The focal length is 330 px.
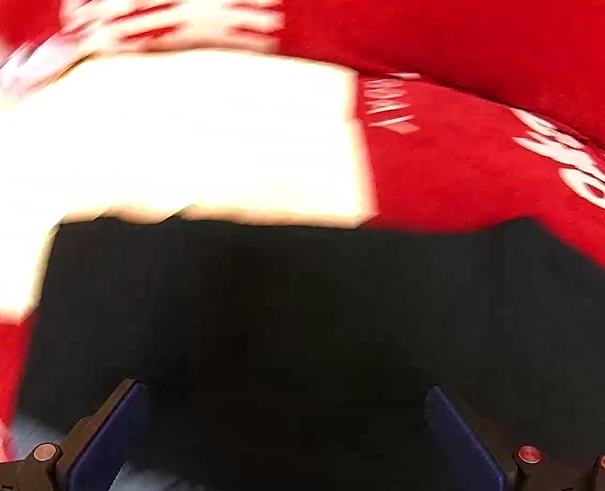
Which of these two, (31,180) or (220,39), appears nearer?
(31,180)

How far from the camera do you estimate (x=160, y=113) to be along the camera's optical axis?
283 millimetres

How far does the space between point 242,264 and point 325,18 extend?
0.308 m

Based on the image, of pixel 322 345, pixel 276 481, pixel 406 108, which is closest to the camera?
pixel 276 481

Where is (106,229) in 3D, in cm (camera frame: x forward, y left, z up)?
(19.1, 12.7, 1.4)

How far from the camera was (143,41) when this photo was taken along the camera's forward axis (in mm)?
332

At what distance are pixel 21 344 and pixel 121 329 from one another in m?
0.082

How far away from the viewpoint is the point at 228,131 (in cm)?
27.1

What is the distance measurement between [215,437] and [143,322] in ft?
0.236

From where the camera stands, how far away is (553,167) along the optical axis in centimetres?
28.4

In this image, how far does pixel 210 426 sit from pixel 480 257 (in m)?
0.174

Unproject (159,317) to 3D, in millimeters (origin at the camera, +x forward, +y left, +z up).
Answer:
(162, 76, -37)

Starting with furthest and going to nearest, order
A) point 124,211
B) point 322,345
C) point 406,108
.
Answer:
point 406,108 > point 124,211 > point 322,345

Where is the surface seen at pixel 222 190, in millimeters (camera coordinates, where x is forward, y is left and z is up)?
(232, 57, 40)

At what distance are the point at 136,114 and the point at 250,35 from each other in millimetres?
170

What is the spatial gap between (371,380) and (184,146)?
226 millimetres

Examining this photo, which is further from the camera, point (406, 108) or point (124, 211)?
point (406, 108)

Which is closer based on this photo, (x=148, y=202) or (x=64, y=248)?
(x=64, y=248)

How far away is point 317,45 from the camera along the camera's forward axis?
34.1 cm

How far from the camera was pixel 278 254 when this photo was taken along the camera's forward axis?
18.3 centimetres

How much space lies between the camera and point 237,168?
245mm

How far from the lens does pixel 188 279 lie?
0.174 m

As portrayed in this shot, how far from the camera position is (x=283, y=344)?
15.7 cm
